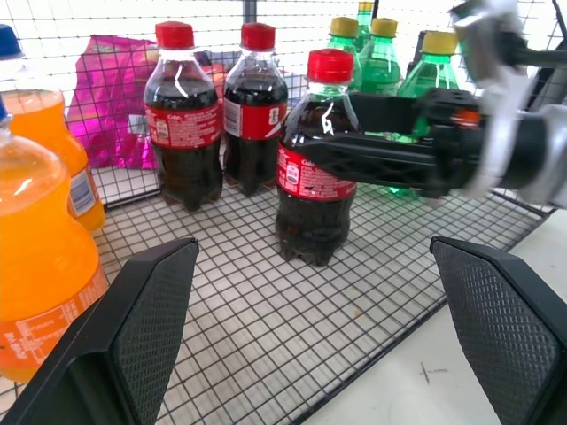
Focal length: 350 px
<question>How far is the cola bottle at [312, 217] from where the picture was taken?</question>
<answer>26.4 cm.</answer>
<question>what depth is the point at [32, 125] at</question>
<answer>22.9 cm.</answer>
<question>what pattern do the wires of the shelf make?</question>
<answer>grid</answer>
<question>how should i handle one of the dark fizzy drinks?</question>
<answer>keep it upright, don't shake it</answer>
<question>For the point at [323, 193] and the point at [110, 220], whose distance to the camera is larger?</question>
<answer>The point at [110, 220].</answer>
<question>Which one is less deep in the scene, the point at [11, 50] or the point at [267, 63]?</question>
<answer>The point at [11, 50].</answer>
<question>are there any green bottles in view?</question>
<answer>yes, at the back</answer>
